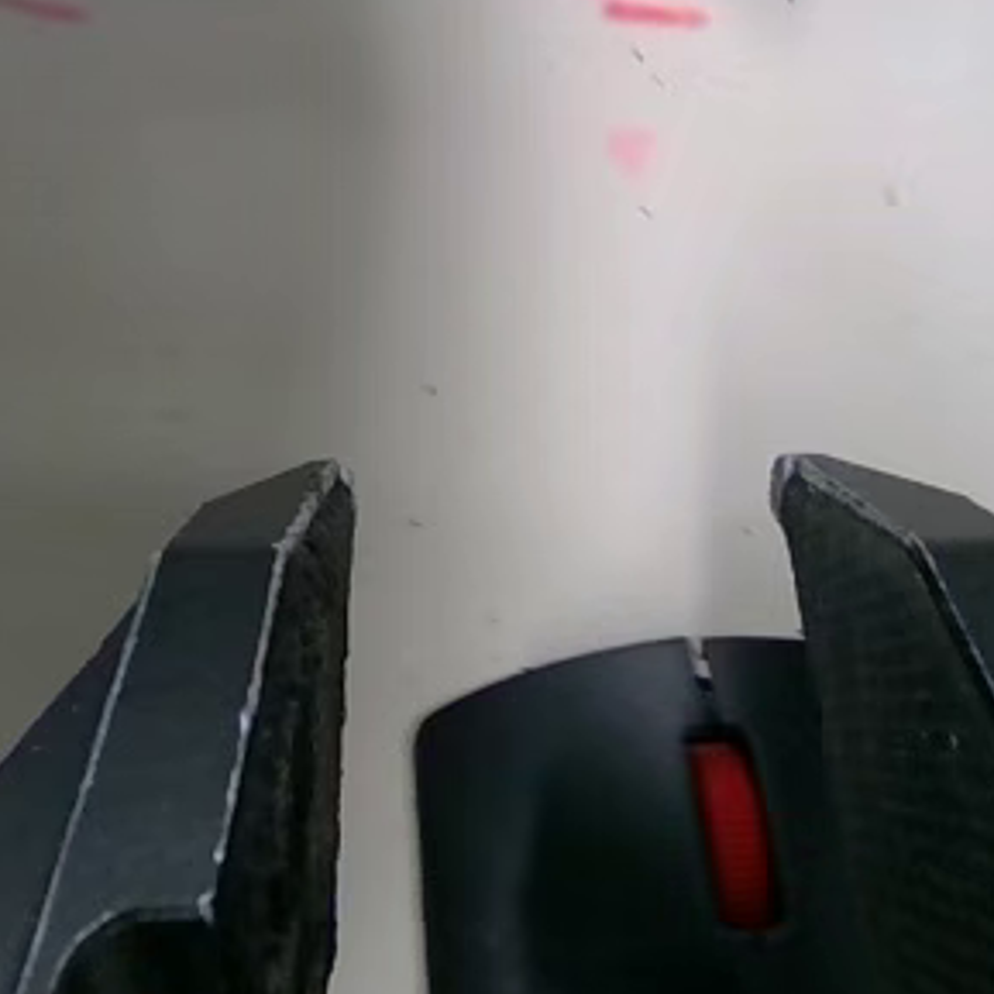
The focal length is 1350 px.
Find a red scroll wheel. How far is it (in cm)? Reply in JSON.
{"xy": [720, 827], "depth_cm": 12.2}
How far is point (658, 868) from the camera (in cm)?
12.1
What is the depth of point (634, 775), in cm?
12.5
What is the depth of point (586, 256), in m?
0.179
